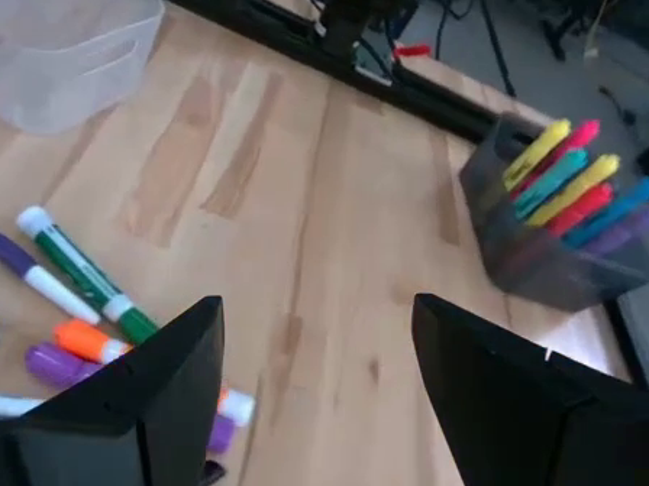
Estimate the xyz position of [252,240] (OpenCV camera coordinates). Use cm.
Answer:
(-5.8, -0.2, 37.2)

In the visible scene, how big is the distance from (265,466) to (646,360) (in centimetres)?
40.4

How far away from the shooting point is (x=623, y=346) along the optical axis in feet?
1.65

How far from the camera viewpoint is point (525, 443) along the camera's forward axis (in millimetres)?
70

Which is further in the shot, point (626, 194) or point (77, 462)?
point (626, 194)

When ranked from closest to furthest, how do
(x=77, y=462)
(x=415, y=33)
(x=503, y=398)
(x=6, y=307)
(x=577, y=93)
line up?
(x=77, y=462) → (x=503, y=398) → (x=6, y=307) → (x=415, y=33) → (x=577, y=93)

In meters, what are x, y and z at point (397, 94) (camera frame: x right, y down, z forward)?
(0.089, -0.184, 0.593)

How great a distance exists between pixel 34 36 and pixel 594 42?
5151 millimetres

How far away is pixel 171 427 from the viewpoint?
6.7 cm

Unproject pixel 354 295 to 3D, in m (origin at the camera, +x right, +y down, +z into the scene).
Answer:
(0.023, 0.043, 0.386)

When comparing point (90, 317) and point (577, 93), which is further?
point (577, 93)

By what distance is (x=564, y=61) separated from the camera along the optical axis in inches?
158.28

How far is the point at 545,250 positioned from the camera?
1.387 feet

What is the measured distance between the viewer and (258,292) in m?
0.34

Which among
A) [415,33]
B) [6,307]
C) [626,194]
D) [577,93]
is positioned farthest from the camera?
[577,93]

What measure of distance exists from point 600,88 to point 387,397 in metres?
4.44

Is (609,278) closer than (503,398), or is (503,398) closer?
(503,398)

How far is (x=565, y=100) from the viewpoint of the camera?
345.7 centimetres

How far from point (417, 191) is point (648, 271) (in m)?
0.22

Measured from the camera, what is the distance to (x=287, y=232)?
1.294ft

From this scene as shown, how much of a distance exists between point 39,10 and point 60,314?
32.2 centimetres

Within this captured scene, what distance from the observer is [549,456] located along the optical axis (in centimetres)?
6.5

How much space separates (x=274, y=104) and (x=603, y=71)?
4.78 meters
